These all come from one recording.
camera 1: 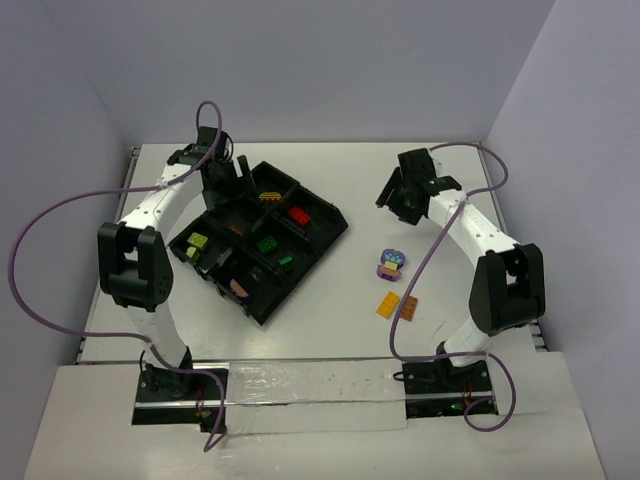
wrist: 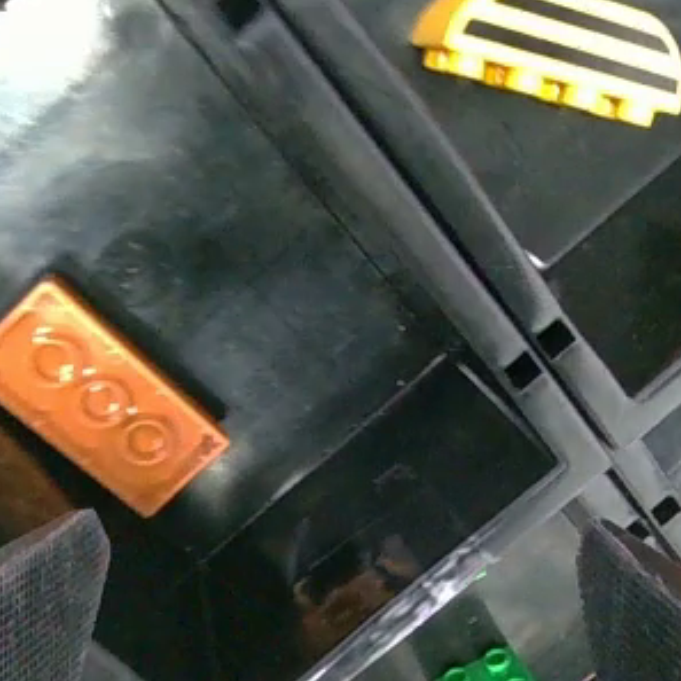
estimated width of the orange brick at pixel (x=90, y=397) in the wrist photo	3.2 centimetres.
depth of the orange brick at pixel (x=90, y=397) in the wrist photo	22.9 centimetres.
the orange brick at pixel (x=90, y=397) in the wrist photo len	6.3 centimetres.
